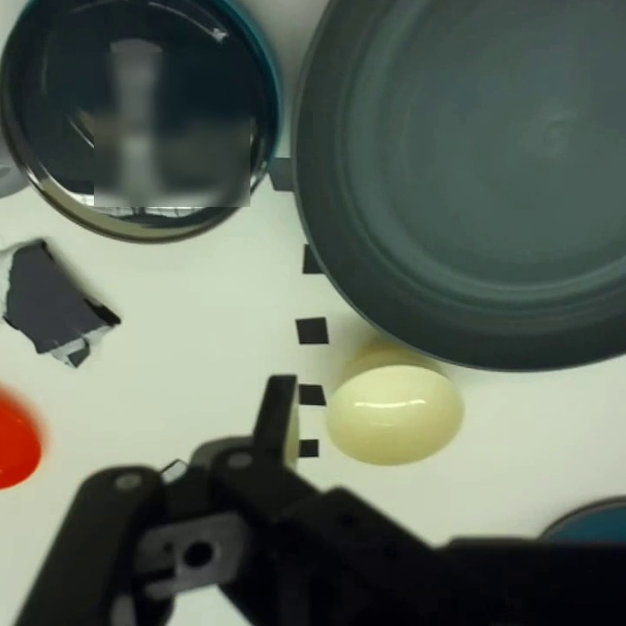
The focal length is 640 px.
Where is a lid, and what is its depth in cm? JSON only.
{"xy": [137, 89], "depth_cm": 26.8}
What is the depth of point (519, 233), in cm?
34.2
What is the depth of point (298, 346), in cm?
38.4
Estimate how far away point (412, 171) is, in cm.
31.4
